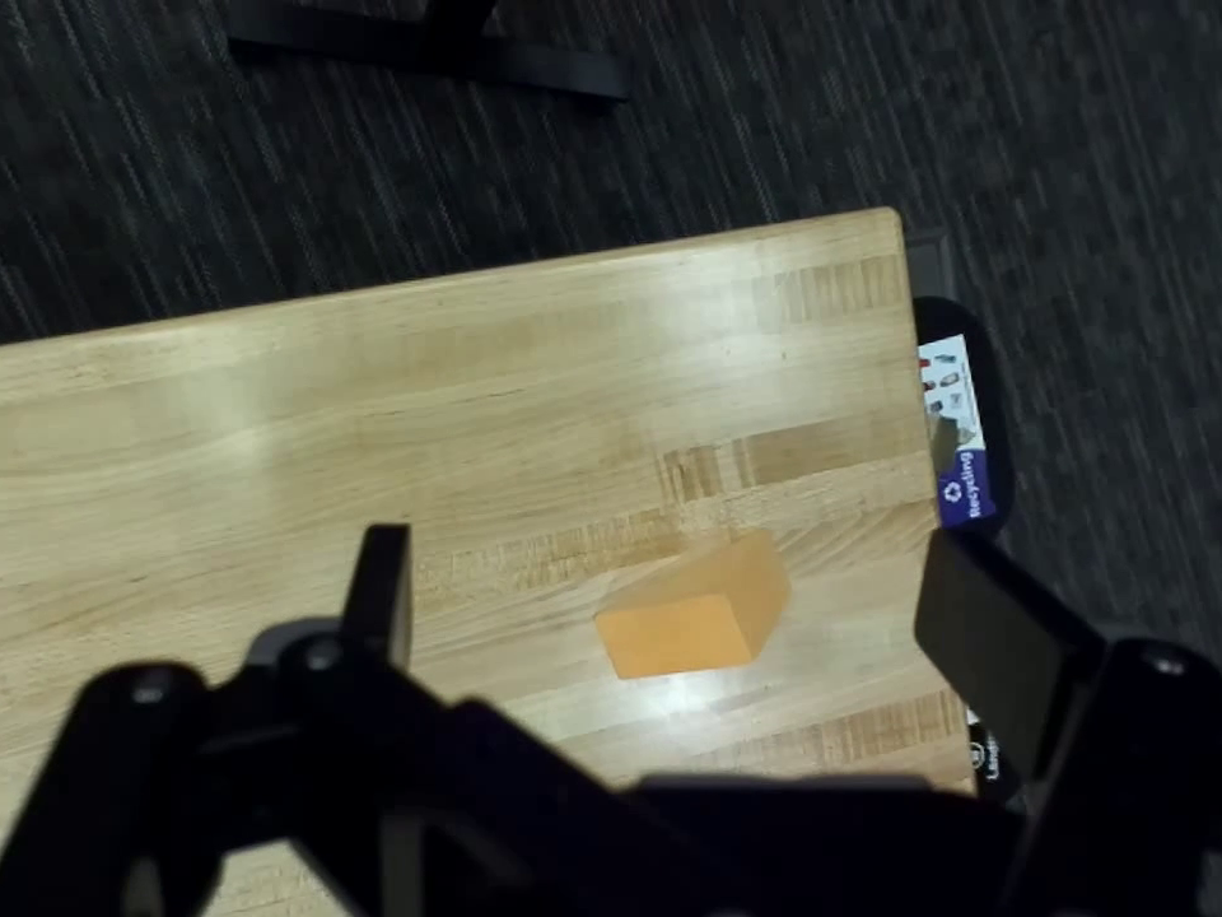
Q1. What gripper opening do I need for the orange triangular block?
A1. A gripper closing on the orange triangular block needs an opening of about 59 mm.

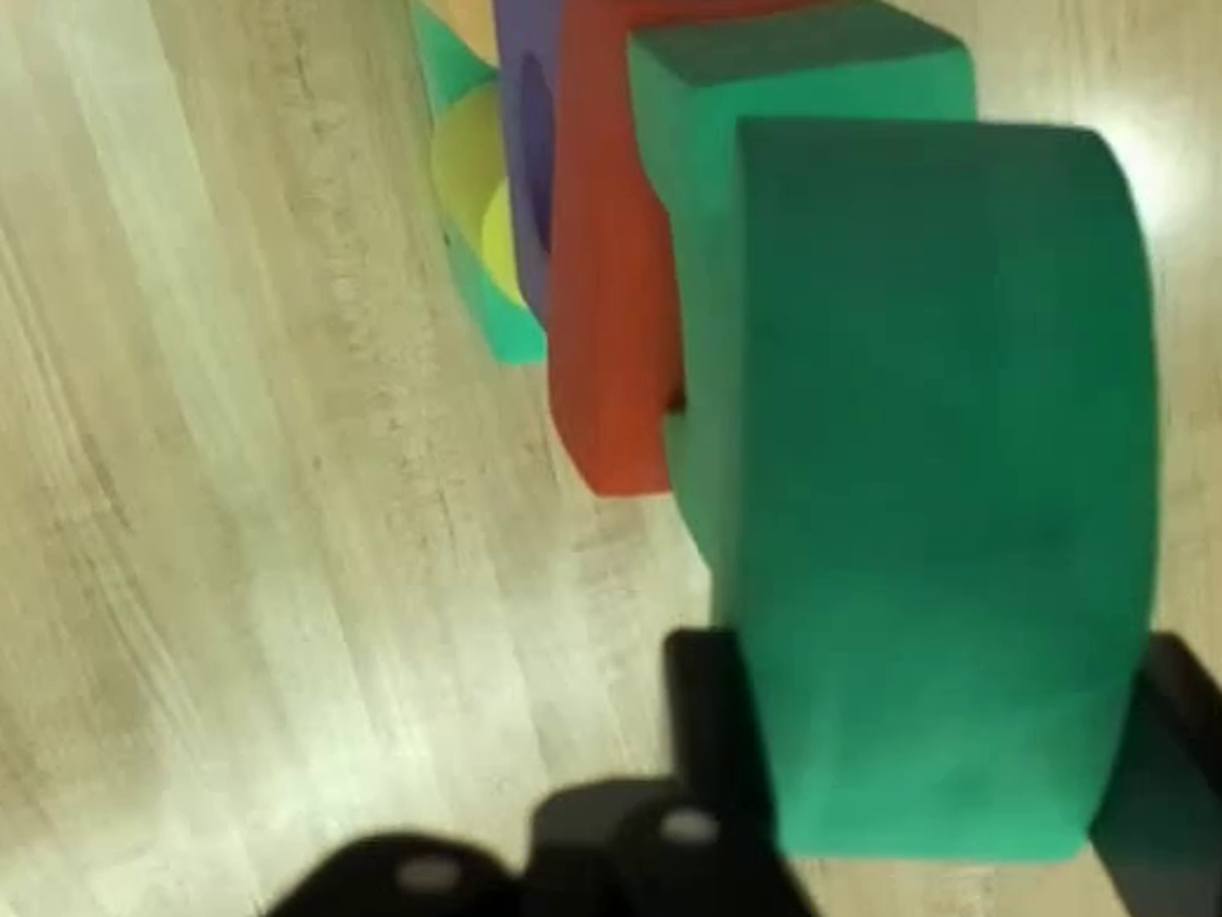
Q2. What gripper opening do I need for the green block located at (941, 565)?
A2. A gripper closing on the green block located at (941, 565) needs an opening of about 39 mm.

